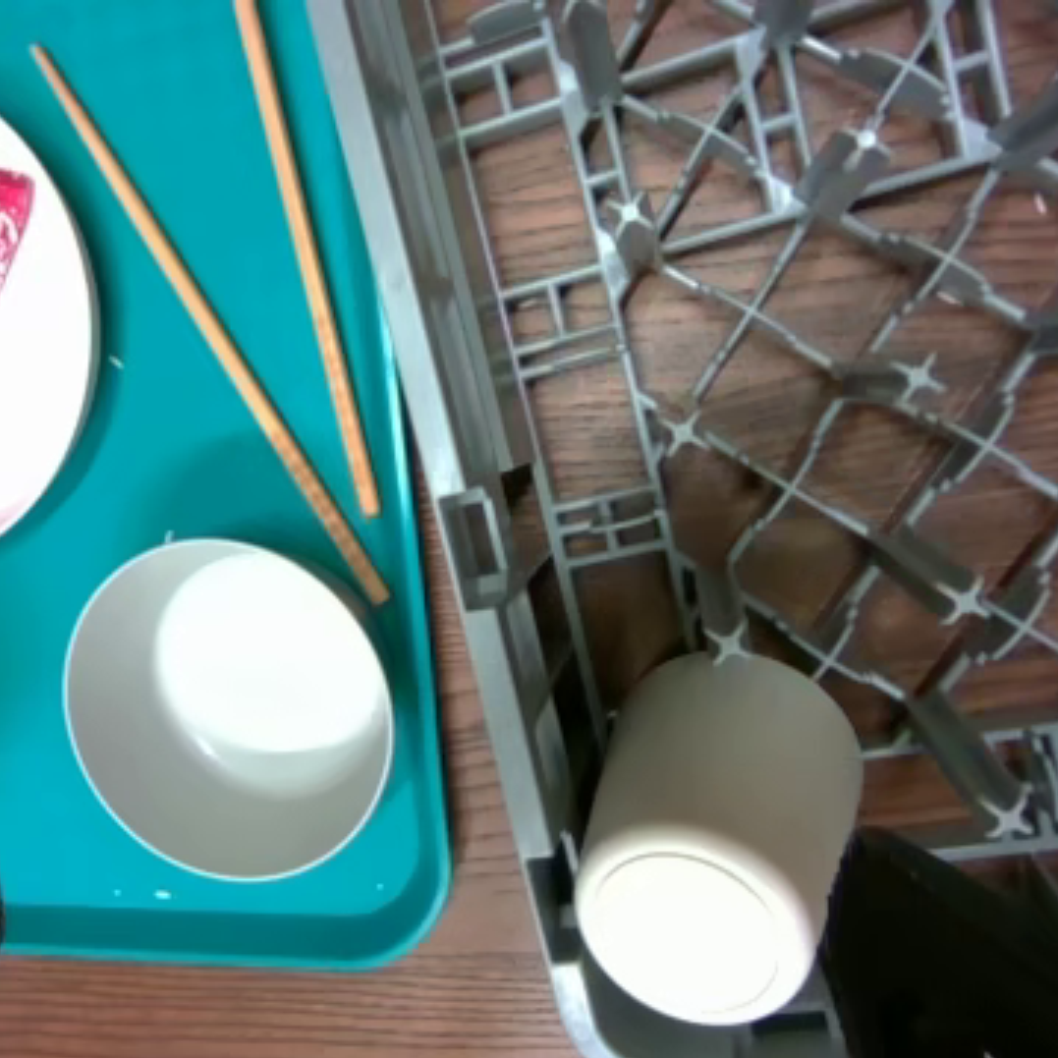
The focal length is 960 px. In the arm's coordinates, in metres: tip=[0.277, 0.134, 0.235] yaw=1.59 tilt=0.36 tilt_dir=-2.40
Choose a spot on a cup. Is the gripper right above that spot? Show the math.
Cup: at (714, 841)
Going straight down, the gripper lands at: (581, 526)
Offset right in the picture ≈ 0.039 m
Offset up in the picture ≈ -0.056 m
Picture right, in the arm's axes = (cos(yaw), sin(yaw)) = (cos(1.59), sin(1.59)) = (-0.019, 1.000)
Picture up, in the arm's axes = (-sin(yaw), cos(yaw)) = (-1.000, -0.019)
Move = offset right × picture right + offset up × picture up = 0.039 × (-0.019, 1.000) + (-0.056) × (-1.000, -0.019) = (0.055, 0.040) m
Target = tip + move = (0.277, 0.134) + (0.055, 0.040) = (0.332, 0.174) m
Distance to move = √(0.055² + 0.040²) = 0.068 m
Lined up (within 0.02 m)? 0.068 ≥ 0.02, so no
